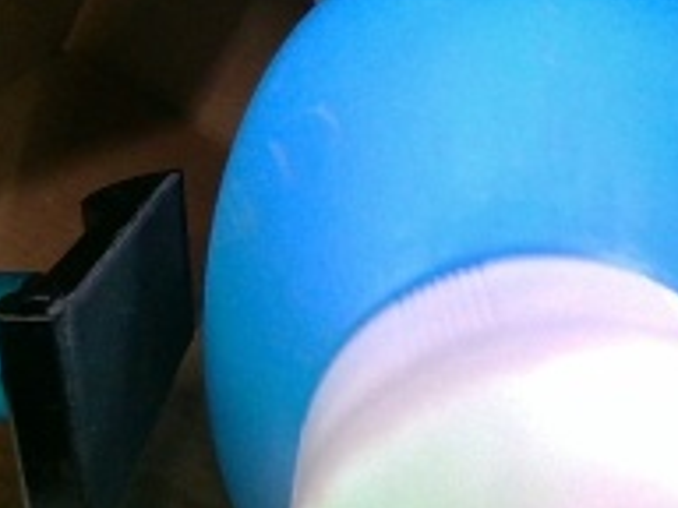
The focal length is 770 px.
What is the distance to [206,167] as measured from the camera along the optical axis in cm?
20.7

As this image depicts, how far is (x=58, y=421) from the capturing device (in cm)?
7.2

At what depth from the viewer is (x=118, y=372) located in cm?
8.0

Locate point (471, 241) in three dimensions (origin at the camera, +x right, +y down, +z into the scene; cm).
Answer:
(1.0, -0.1, 5.8)

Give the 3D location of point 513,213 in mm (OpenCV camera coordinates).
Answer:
(13, -3, 58)

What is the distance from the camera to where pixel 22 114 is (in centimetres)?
17.2

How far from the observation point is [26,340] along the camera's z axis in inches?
2.75

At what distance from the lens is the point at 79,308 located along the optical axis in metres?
0.073

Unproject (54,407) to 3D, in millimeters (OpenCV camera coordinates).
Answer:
(-26, 14, 72)

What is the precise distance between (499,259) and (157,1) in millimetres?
178

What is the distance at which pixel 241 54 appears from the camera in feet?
0.703

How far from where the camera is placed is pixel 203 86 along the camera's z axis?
21.8 centimetres

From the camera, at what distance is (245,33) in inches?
8.35
